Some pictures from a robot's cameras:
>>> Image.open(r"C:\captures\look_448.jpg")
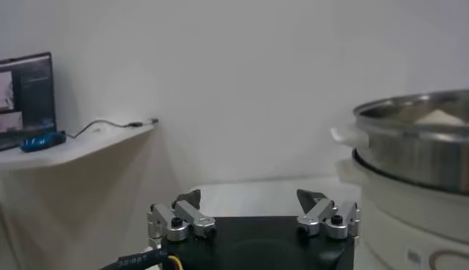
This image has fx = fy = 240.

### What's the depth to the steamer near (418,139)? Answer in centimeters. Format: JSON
{"result_cm": 25.9}

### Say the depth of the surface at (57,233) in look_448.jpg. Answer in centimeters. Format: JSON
{"result_cm": 86.9}

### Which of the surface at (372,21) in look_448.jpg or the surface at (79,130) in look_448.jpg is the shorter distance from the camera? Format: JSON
{"result": "surface at (372,21) in look_448.jpg"}

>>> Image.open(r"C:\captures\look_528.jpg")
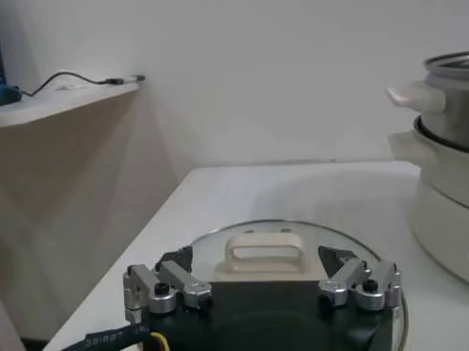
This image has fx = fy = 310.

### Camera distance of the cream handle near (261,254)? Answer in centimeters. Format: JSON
{"result_cm": 34.5}

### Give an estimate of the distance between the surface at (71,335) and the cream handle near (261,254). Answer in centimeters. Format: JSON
{"result_cm": 21.4}

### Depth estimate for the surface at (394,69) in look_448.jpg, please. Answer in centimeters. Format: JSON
{"result_cm": 59.9}

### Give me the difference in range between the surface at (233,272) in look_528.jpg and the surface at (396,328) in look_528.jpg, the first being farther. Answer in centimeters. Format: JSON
{"result_cm": 6.2}

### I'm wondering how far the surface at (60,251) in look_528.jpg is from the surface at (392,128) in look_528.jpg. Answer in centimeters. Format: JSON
{"result_cm": 95.0}

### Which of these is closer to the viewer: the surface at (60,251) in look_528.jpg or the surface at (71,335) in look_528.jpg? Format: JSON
{"result": "surface at (71,335) in look_528.jpg"}

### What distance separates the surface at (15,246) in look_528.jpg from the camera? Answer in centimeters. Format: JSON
{"result_cm": 96.4}

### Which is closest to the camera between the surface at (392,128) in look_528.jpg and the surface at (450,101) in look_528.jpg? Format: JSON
{"result": "surface at (450,101) in look_528.jpg"}

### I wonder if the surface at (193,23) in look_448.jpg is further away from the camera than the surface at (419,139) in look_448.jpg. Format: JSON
{"result": true}

